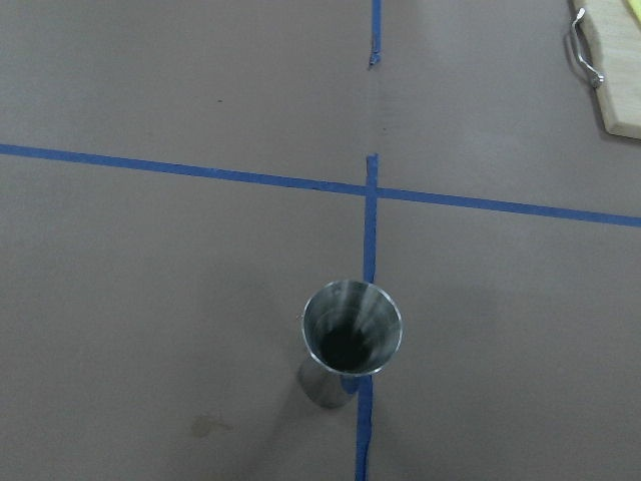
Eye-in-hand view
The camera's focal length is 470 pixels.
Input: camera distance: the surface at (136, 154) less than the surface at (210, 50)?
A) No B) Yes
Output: B)
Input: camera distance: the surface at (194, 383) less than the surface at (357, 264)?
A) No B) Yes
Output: B)
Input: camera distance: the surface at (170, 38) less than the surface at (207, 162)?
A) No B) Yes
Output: A)
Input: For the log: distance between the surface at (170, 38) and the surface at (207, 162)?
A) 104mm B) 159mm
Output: B)
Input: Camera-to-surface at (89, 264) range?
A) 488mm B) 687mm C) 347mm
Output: C)
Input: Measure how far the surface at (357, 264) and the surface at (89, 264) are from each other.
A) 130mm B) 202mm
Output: B)
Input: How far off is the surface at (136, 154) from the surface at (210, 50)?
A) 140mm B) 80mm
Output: A)
